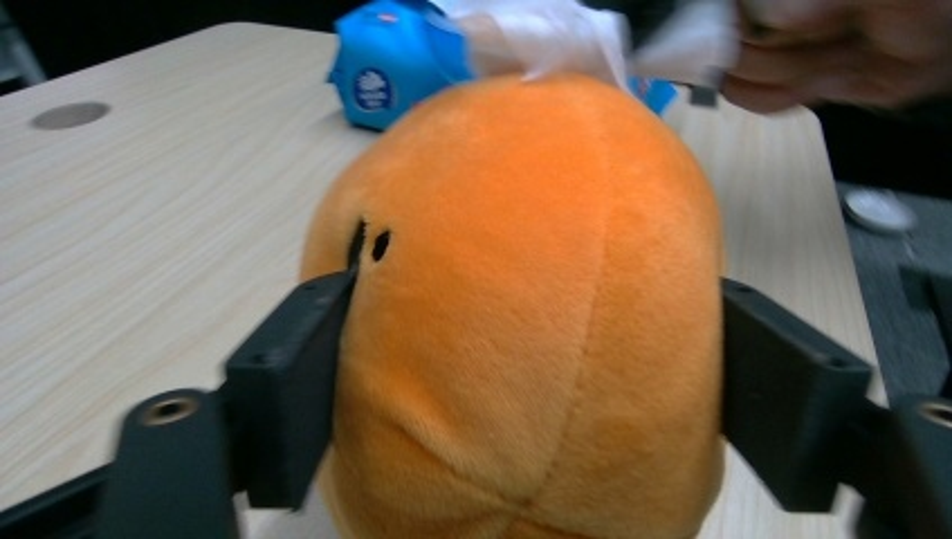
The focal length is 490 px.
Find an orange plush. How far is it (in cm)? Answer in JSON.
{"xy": [526, 409], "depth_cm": 6.9}
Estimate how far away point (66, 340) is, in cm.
19.9
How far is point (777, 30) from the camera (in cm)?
15.8
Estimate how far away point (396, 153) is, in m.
0.091
